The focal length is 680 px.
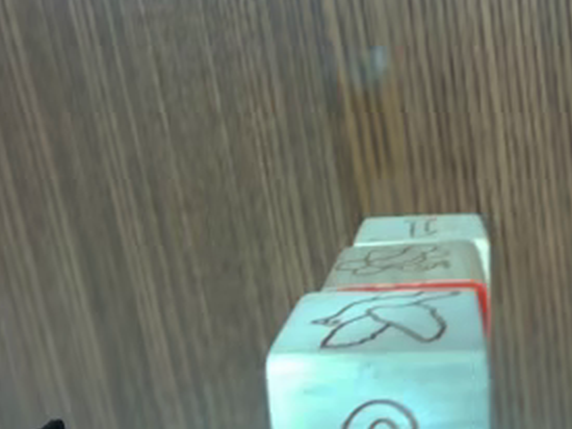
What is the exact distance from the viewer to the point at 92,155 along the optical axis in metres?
0.191

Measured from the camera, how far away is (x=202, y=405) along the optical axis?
0.201 metres

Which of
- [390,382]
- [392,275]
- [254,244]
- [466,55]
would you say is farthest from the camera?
[254,244]

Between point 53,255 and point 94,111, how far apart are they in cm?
4.3

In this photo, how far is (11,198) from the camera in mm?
198

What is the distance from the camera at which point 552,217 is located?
0.168 metres

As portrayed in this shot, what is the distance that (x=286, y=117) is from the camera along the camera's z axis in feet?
0.582

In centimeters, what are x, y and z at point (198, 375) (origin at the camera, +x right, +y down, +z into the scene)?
(-2.4, 4.6, 19.9)

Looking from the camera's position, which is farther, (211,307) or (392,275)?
(211,307)

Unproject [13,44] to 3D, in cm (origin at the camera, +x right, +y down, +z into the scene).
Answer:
(-6.9, -4.4, 18.8)

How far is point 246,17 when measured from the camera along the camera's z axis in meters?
0.174

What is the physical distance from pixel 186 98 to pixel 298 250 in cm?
4.9

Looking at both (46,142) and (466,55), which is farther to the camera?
(46,142)

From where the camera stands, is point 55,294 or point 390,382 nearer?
point 390,382

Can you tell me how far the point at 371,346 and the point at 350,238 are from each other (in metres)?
0.090

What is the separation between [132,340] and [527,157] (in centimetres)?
12.1

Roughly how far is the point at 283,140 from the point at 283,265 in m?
0.034

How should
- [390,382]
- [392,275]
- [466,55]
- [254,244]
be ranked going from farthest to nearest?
[254,244]
[466,55]
[392,275]
[390,382]

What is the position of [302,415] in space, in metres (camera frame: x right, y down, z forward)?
(0.003, 0.028, 0.093)

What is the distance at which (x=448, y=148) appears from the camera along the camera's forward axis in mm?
170

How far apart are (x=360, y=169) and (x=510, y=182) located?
39 mm

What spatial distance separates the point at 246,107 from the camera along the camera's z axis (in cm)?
17.9

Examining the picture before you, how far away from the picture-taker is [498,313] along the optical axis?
17.7 centimetres
